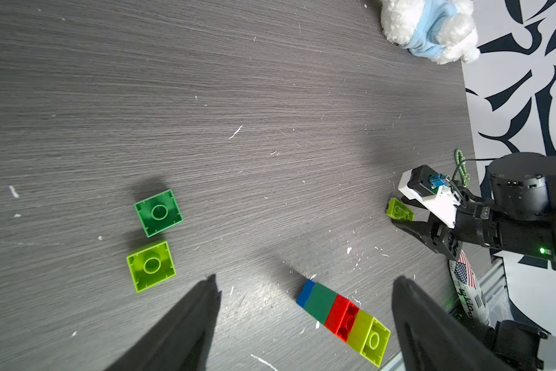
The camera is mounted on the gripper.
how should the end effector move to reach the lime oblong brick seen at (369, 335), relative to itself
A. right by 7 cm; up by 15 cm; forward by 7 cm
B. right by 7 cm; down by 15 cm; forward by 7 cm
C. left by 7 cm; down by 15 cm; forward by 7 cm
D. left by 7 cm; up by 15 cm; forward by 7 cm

B

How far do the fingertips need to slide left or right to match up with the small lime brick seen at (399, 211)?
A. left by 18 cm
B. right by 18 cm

B

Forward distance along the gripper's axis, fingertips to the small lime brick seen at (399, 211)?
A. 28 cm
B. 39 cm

A

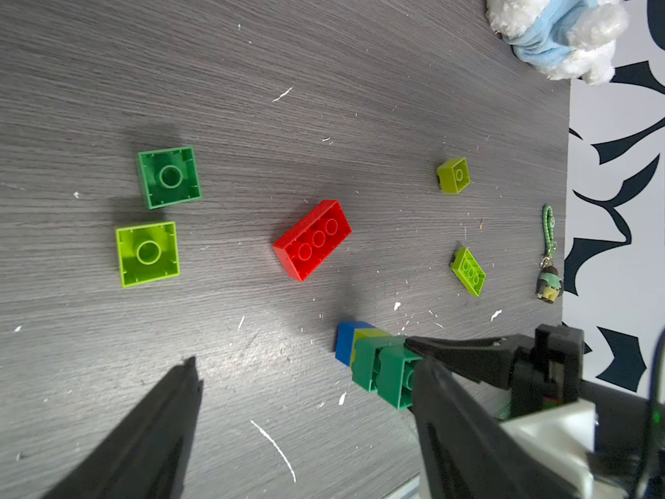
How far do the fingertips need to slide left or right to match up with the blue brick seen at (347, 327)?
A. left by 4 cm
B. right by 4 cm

B

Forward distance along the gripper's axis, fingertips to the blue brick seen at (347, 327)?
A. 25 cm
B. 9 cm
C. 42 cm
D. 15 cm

D

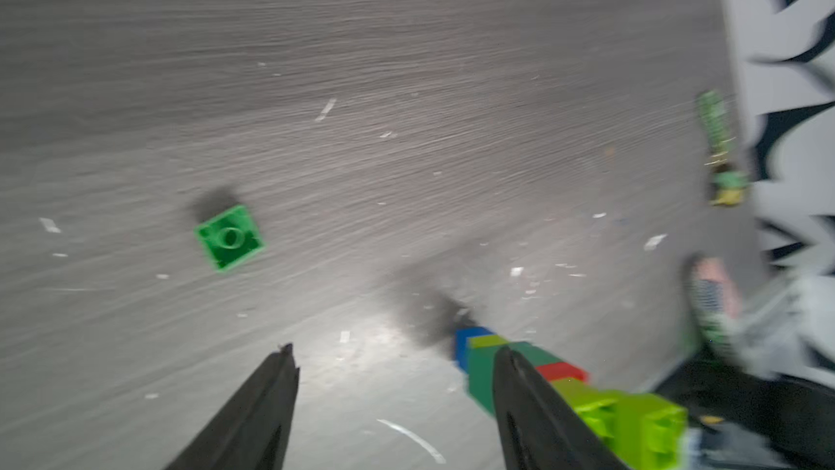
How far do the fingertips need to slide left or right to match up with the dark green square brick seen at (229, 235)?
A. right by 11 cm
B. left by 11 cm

B

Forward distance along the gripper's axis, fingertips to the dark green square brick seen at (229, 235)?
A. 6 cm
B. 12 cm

B

